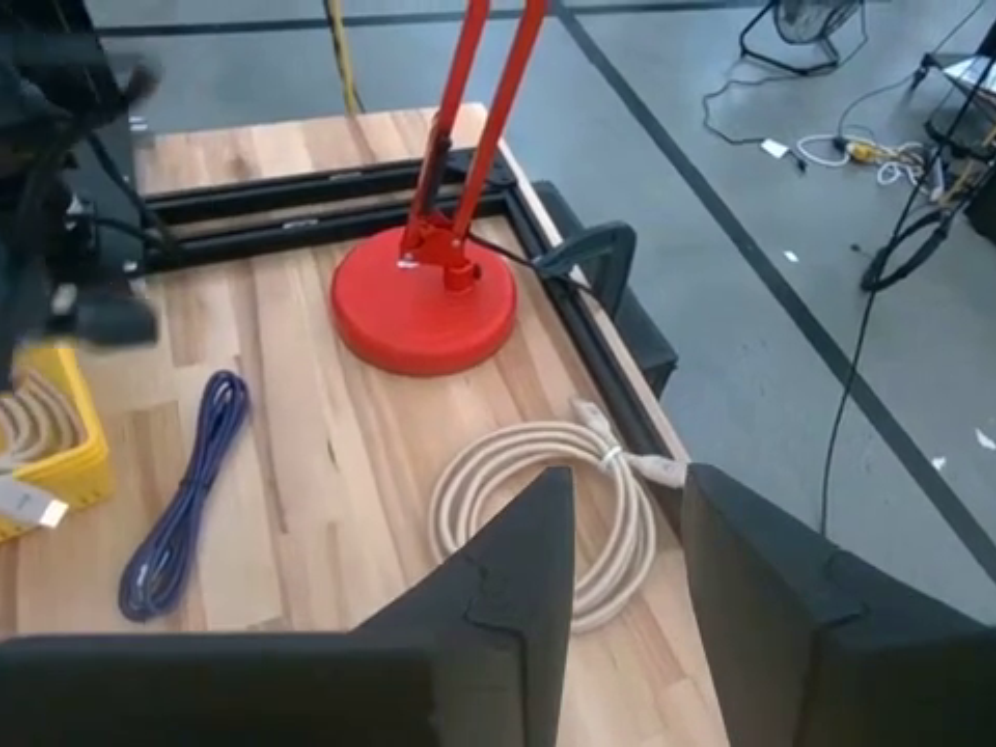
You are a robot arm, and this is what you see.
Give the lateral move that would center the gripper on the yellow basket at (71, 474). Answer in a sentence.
Lining my fingers up with the yellow basket takes a sideways move of 30.2cm to the left.
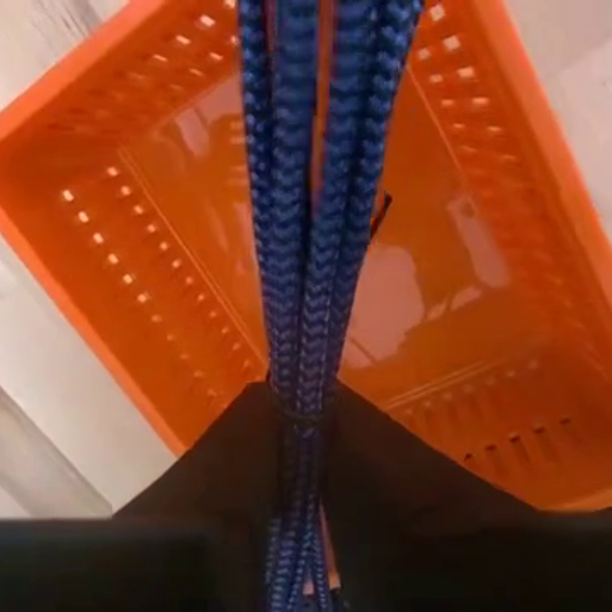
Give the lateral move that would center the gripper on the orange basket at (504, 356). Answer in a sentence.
Lining my fingers up with the orange basket takes a sideways move of 7.8cm to the right.
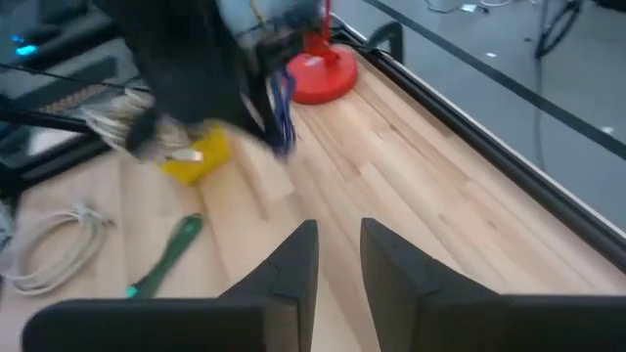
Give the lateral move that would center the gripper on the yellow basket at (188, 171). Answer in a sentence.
Lining my fingers up with the yellow basket takes a sideways move of 20.6cm to the left.
